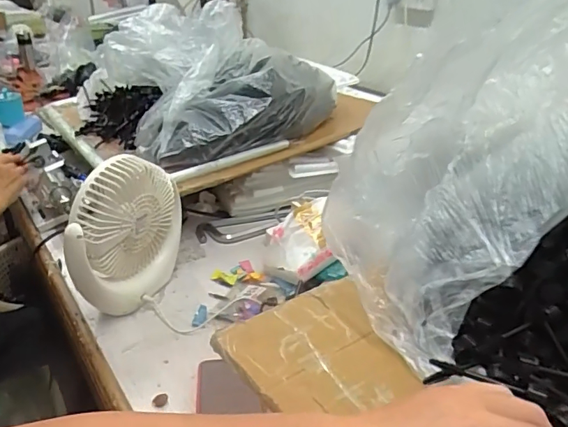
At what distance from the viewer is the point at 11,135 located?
1.305 m

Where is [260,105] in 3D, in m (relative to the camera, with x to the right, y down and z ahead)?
(-0.042, -0.185, 0.823)

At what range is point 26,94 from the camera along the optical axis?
1.878m

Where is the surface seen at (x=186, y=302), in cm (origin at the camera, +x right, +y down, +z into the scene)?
(-14.7, 13.3, 70.0)

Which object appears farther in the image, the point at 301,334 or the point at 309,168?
the point at 309,168

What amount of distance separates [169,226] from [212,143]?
174 millimetres

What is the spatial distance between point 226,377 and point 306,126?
1.739ft

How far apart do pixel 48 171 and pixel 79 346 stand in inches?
16.73

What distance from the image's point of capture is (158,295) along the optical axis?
0.701 m

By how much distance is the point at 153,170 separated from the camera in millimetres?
660

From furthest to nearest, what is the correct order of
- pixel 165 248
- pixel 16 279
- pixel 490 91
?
pixel 16 279, pixel 165 248, pixel 490 91

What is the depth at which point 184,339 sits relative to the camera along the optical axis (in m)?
0.628

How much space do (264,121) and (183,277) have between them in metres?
0.307

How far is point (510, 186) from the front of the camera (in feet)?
1.463

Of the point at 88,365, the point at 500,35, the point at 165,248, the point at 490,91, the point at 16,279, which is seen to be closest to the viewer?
the point at 500,35

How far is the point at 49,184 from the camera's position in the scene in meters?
0.865

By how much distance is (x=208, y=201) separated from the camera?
0.981 metres

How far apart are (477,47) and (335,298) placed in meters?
0.266

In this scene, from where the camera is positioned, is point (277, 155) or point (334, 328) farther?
point (277, 155)

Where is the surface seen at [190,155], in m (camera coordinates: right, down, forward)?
(-0.162, -0.100, 0.809)

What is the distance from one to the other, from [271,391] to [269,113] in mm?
554

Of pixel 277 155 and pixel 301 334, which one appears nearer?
pixel 301 334

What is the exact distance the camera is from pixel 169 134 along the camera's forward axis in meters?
0.831
